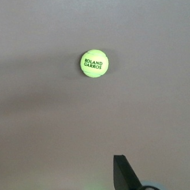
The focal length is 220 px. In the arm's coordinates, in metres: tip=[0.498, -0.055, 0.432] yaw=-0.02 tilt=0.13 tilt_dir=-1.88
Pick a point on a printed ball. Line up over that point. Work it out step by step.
Printed ball: at (93, 63)
Going straight down, the gripper lands at: (63, 60)
Offset right in the picture ≈ 0.074 m
Offset up in the picture ≈ 0.002 m
Picture right, in the arm's axes = (cos(yaw), sin(yaw)) = (cos(-0.02), sin(-0.02)) = (1.000, -0.020)
Picture up, in the arm's axes = (-sin(yaw), cos(yaw)) = (0.020, 1.000)
Move = offset right × picture right + offset up × picture up = 0.074 × (1.000, -0.020) + 0.002 × (0.020, 1.000) = (0.074, 0.001) m
Target = tip + move = (0.498, -0.055) + (0.074, 0.001) = (0.572, -0.054) m
Length of the move = √(0.074² + 0.001²) = 0.074 m
Lined up before the move (within 0.02 m)? 0.074 ≥ 0.02, so no
